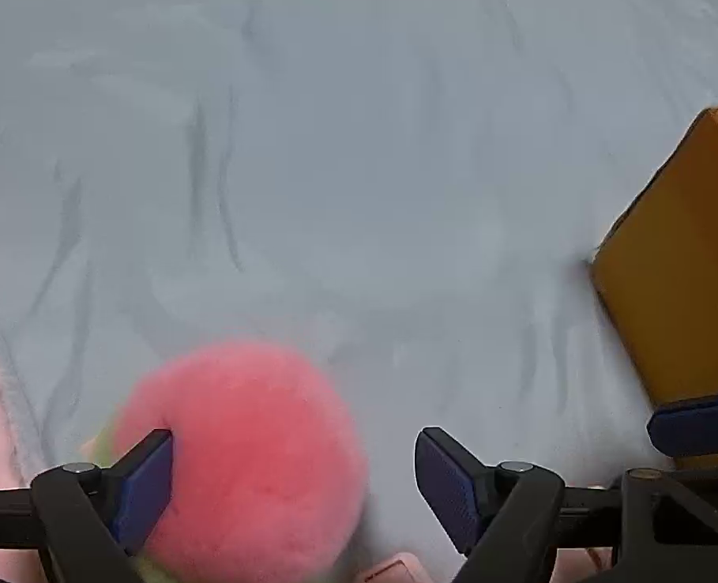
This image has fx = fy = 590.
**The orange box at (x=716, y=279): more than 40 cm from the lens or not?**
no

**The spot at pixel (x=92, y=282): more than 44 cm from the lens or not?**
no

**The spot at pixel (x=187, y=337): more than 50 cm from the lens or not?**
no

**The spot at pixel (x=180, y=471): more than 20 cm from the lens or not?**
no

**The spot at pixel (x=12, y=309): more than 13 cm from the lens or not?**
yes

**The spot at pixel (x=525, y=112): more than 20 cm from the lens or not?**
yes

